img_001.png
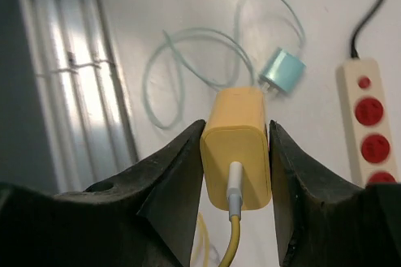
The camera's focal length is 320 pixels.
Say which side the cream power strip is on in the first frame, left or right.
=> Right.
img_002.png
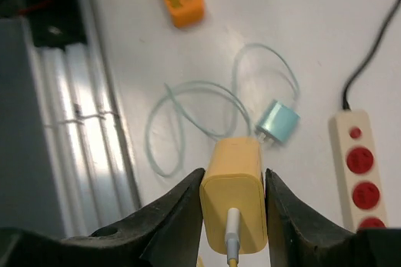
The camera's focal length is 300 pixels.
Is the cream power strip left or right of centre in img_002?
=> Right.
